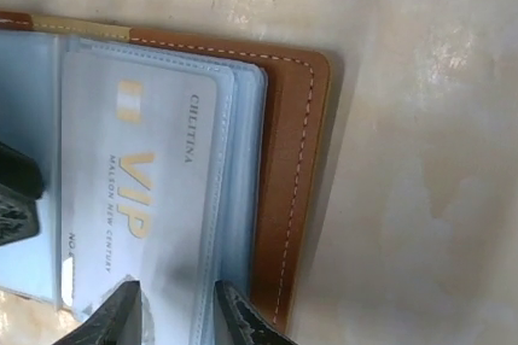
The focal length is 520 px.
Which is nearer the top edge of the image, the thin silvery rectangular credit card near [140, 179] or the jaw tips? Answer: The thin silvery rectangular credit card near [140, 179] is nearer the top of the image than the jaw tips.
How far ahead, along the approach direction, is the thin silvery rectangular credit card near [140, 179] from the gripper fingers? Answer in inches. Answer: Around 1.0 in forward.
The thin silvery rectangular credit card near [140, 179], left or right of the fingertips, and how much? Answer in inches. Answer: 0.4 in to the left, approximately.
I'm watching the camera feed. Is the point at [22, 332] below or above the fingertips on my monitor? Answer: In the picture, the point at [22, 332] is below the fingertips.
